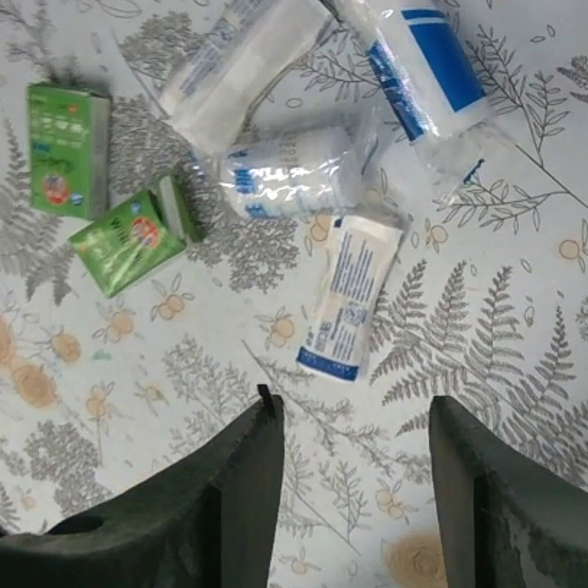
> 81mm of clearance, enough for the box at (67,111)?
Yes.
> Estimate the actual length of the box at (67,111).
Approximately 59mm.
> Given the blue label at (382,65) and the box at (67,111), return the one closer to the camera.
The blue label.
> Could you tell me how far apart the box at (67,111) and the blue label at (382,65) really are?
Approximately 152mm.
